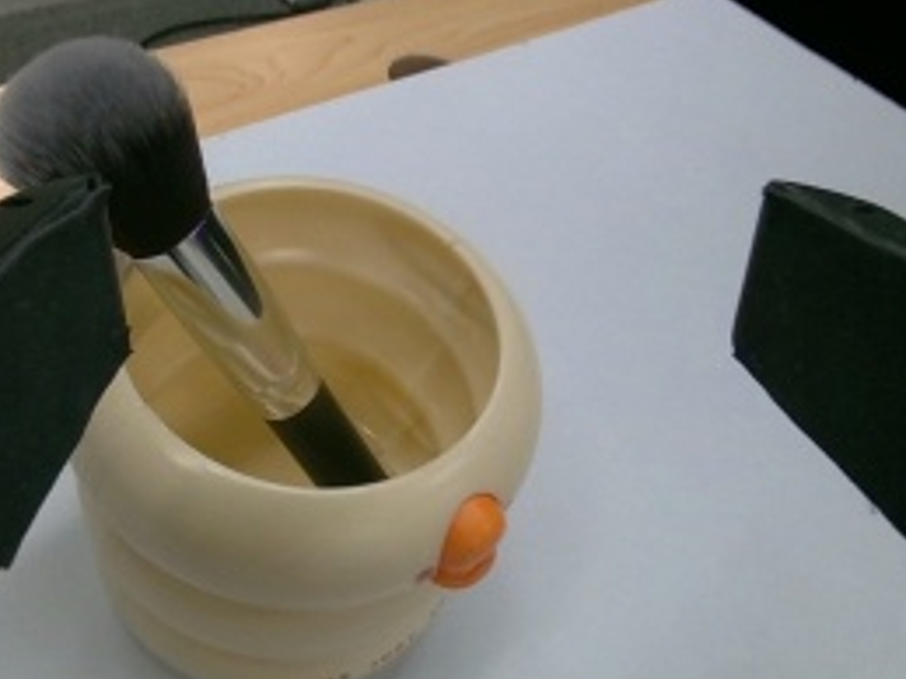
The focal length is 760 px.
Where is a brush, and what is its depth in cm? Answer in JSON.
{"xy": [173, 246], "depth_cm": 14.5}
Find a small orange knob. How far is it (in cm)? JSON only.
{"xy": [463, 540], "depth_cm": 13.9}
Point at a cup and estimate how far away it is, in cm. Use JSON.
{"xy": [313, 568], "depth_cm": 13.3}
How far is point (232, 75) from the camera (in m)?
0.411
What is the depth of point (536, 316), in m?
0.304
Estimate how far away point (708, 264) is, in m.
0.345
